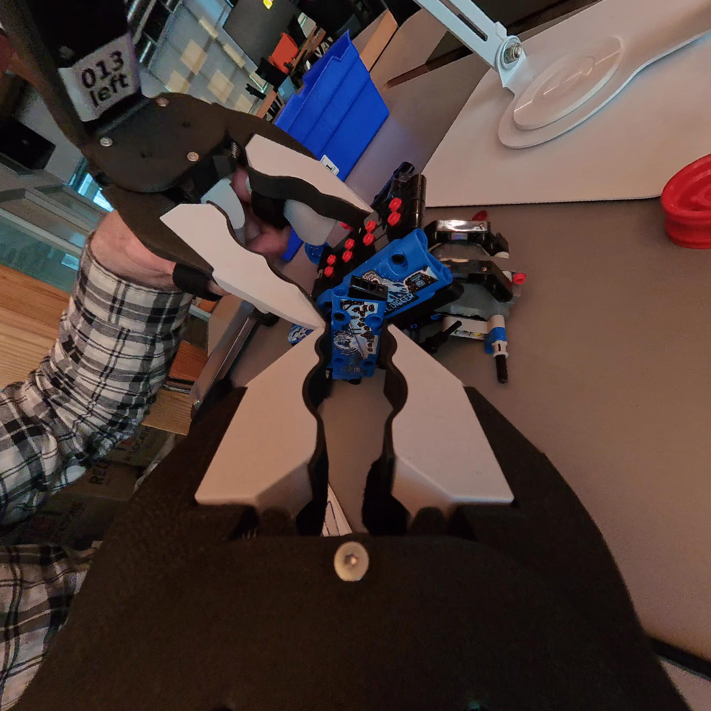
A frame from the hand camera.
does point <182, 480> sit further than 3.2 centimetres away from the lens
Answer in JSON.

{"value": true}

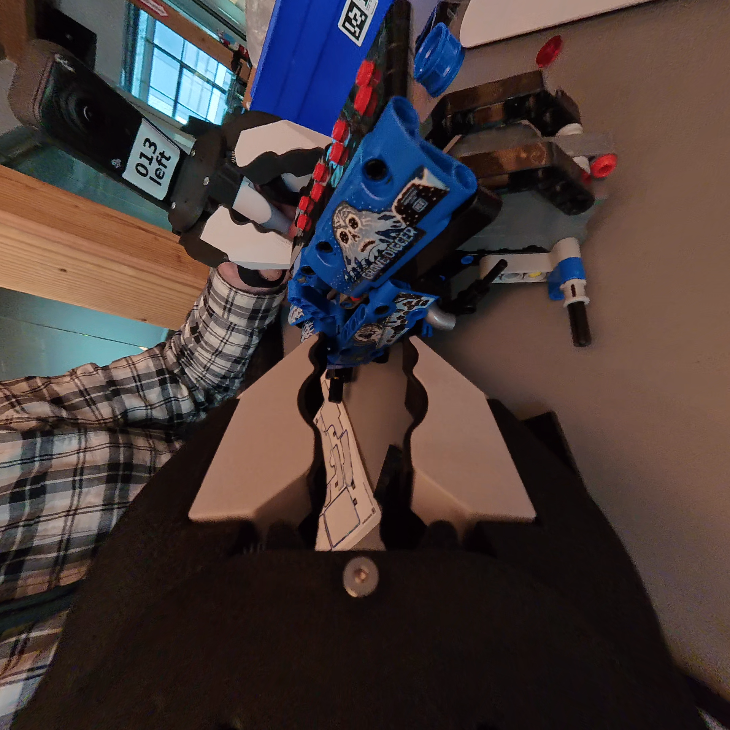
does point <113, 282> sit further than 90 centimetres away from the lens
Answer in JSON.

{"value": false}

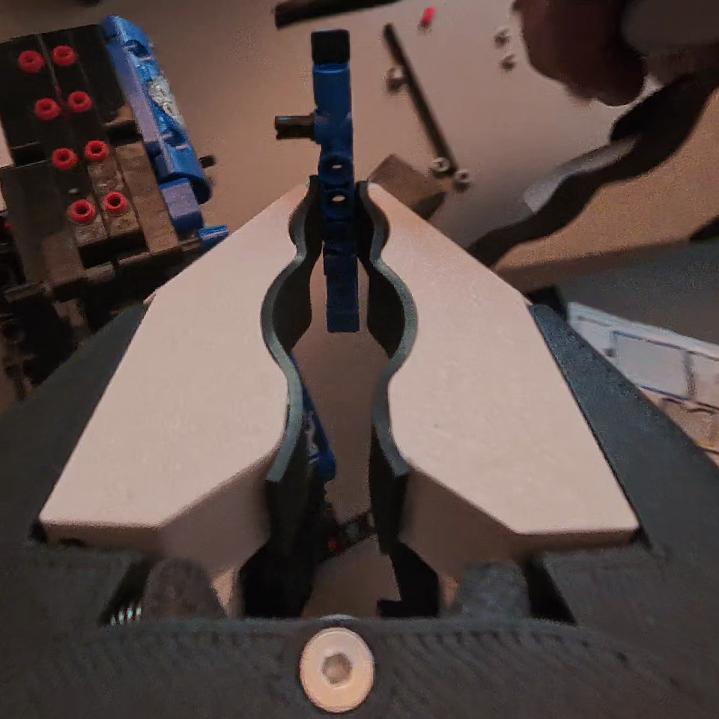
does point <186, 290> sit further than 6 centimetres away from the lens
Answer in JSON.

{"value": true}

